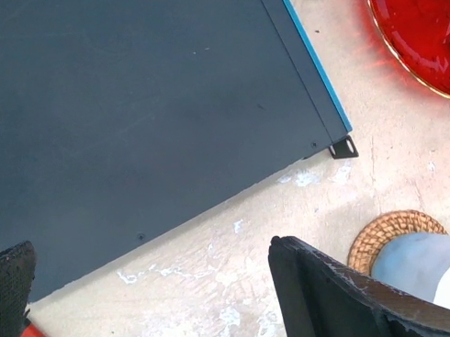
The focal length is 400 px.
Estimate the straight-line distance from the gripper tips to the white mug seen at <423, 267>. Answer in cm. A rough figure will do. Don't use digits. twenty-four centimetres
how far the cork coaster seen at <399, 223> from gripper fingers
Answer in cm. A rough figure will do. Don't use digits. thirty centimetres
